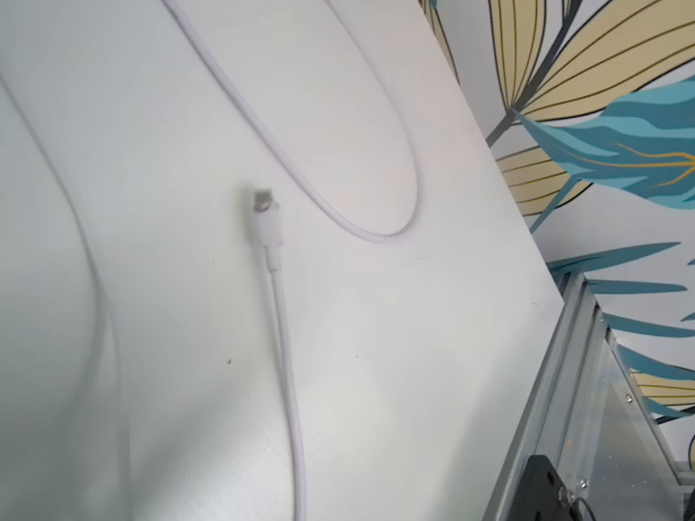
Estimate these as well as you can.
For this image, determine the depth of the spot at [7, 236].
1) 14 centimetres
2) 20 centimetres
-> 1)
Give me the range from the camera to the spot at [143, 380].
1) 11 centimetres
2) 30 centimetres
3) 15 centimetres
4) 21 centimetres
-> 3)
How much more remote from the camera is the spot at [574, 382] than the spot at [38, 69]?
1) 19 centimetres
2) 30 centimetres
-> 1)
Distance of the spot at [613, 311] from the lens?
1) 20 centimetres
2) 43 centimetres
-> 2)
The spot at [519, 514] closer than the spot at [85, 148]?
1) Yes
2) No
-> 2)
